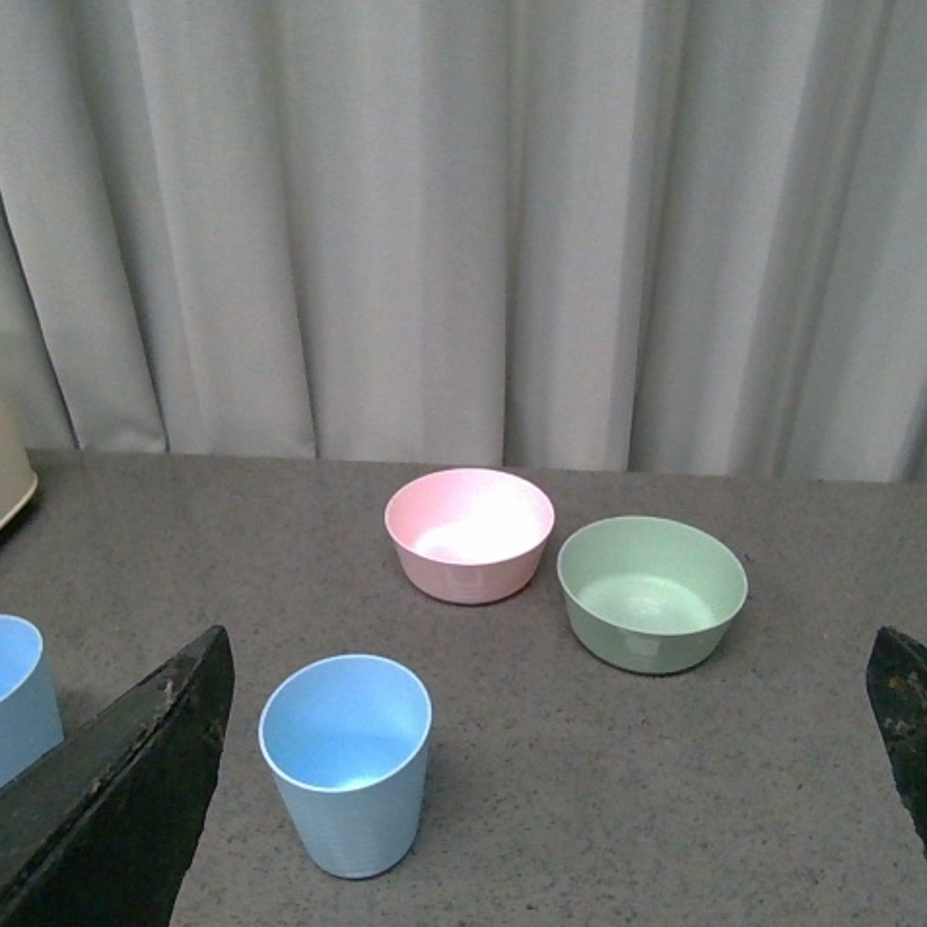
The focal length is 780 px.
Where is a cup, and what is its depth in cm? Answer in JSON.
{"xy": [346, 721], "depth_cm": 39.2}
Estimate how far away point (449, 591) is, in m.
0.525
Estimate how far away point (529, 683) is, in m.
0.473
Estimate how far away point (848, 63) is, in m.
0.551
